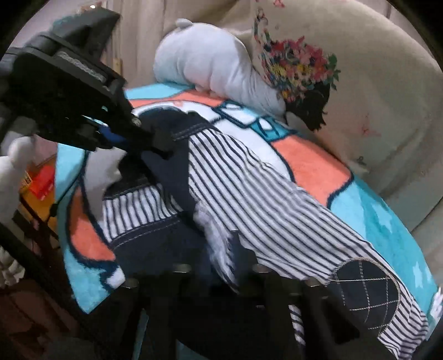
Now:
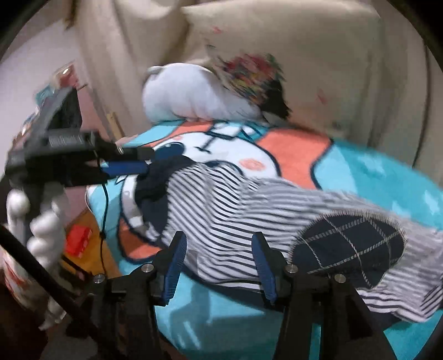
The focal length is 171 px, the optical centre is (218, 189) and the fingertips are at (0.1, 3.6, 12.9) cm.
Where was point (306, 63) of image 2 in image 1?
[367, 83]
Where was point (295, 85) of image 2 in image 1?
[343, 99]
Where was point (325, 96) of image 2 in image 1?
[368, 126]
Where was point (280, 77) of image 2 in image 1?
[332, 83]
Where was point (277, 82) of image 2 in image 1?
[325, 87]
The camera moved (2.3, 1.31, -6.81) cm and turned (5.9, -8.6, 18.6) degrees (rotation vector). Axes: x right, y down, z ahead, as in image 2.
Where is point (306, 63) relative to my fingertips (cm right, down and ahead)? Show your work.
Same point in image 1: (367, 83)
Lens distortion: too large to triangulate
Depth by eye: about 17.5 cm
Right of the camera: about 12.9 cm
Down from the camera: about -18.6 cm
Offset = (right, down, depth) - fingertips = (12.9, -18.6, 17.5) - (0.1, 3.6, 12.9) = (12.8, -22.2, 4.6) cm
Would closing now pinch that exact spot? no
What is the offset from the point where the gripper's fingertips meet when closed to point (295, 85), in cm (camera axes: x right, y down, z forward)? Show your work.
Same point in image 1: (343, 99)
Lens distortion: too large to triangulate
Depth by eye: about 22.0 cm
Right of the camera: about 12.5 cm
Down from the camera: about -17.0 cm
Offset = (right, down, depth) - fingertips = (12.5, -17.0, 22.0) - (0.1, 3.6, 12.9) = (12.4, -20.6, 9.1) cm
Would closing now pinch that exact spot? no
